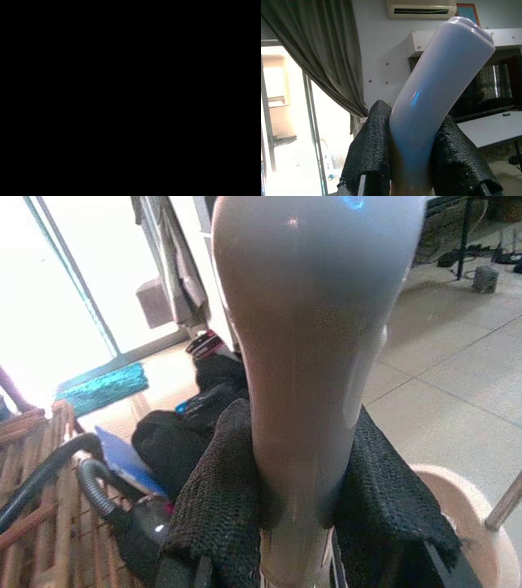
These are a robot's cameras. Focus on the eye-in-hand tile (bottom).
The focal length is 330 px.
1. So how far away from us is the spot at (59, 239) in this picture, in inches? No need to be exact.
It's about 59 in away.
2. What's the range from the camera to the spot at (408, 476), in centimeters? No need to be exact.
Its depth is about 6 cm.
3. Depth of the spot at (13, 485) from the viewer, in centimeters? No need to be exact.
65 cm.
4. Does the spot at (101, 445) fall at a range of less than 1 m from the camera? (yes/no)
Yes.
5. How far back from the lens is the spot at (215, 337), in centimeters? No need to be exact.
About 114 cm.
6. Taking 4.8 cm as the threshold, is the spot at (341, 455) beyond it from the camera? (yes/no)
Yes.
